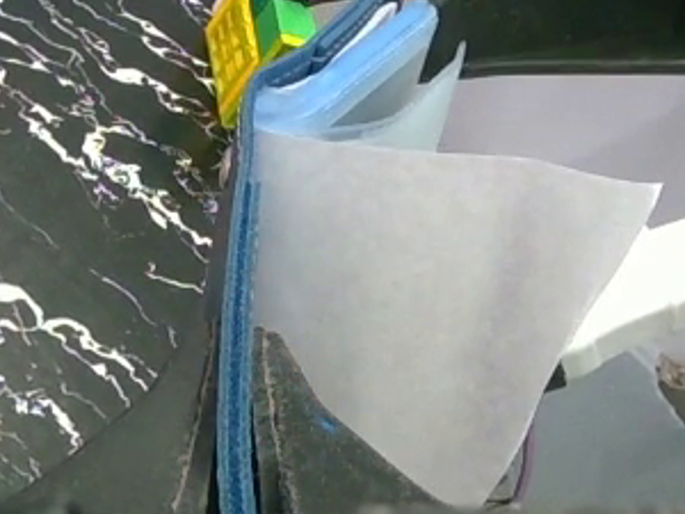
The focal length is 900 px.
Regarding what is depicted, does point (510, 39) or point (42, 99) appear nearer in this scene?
point (510, 39)

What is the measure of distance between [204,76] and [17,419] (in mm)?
336

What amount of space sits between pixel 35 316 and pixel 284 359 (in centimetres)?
41.8

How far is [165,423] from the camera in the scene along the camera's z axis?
3.83 inches

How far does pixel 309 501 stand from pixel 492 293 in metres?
0.077

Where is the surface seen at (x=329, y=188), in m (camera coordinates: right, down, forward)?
(-0.002, -0.010, 0.137)

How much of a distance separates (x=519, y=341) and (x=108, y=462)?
83mm

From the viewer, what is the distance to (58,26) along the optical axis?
0.639 m

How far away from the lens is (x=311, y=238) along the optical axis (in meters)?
0.141

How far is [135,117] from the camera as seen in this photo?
635mm

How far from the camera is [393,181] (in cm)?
13.9

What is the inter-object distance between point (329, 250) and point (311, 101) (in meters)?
0.024

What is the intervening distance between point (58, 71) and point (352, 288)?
52.9 centimetres

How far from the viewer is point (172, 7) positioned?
72.7 centimetres

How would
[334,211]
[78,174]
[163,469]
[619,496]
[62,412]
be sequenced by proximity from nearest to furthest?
[163,469]
[334,211]
[62,412]
[78,174]
[619,496]

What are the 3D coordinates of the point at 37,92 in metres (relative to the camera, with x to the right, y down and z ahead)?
(-0.209, -0.113, 0.594)

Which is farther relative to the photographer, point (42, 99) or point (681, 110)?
point (681, 110)

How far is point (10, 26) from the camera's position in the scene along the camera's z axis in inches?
24.06

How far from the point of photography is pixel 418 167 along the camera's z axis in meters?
0.139

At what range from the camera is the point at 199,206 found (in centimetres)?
62.4

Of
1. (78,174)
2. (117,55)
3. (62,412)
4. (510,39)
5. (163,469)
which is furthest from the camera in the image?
(117,55)

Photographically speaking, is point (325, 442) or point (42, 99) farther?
point (42, 99)

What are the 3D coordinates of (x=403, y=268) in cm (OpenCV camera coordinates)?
(0.9, 0.2, 14.5)
